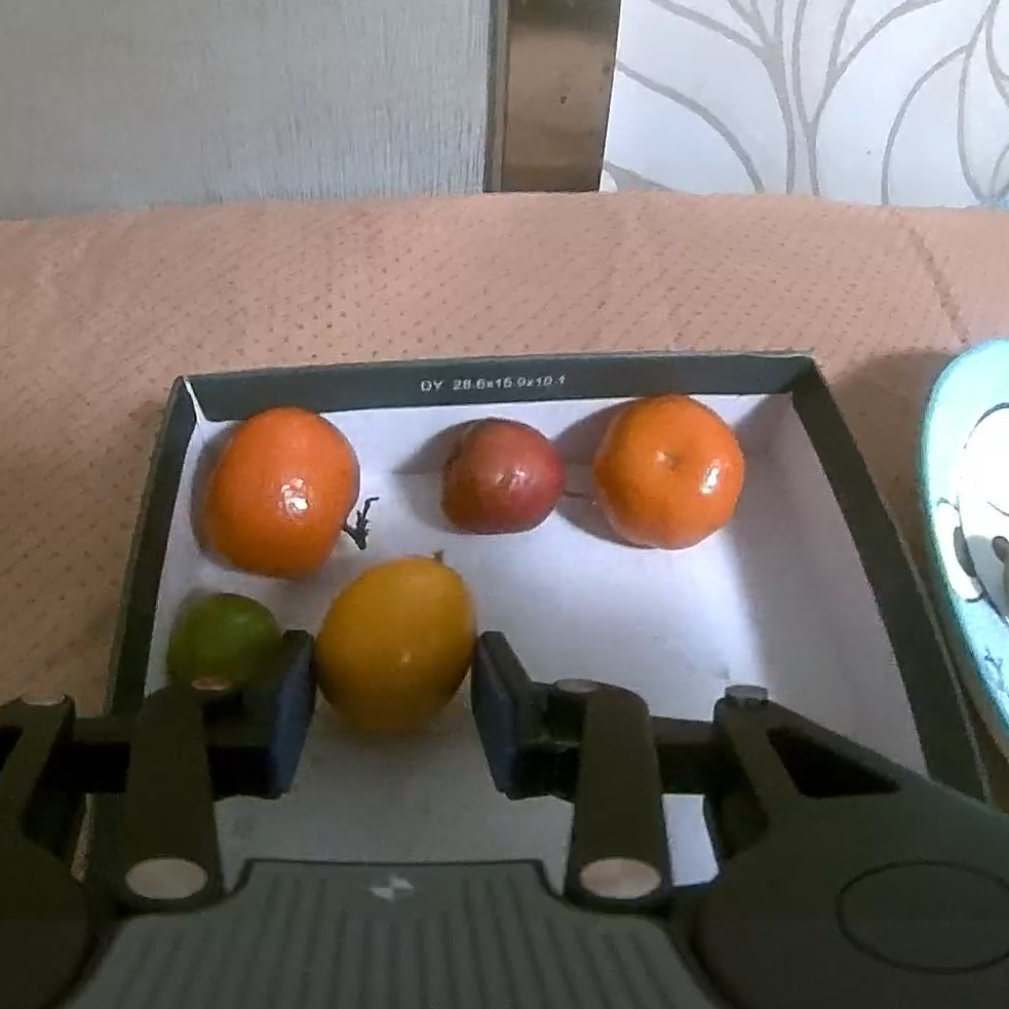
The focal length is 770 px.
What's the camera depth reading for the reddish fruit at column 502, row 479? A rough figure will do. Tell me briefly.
7 inches.

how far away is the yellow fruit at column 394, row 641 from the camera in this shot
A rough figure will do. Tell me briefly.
Maybe 5 inches.

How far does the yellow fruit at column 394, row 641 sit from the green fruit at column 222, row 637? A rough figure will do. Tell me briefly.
I'd say 2 inches.

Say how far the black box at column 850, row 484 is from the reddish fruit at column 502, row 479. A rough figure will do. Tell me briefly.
Looks like 4 inches.

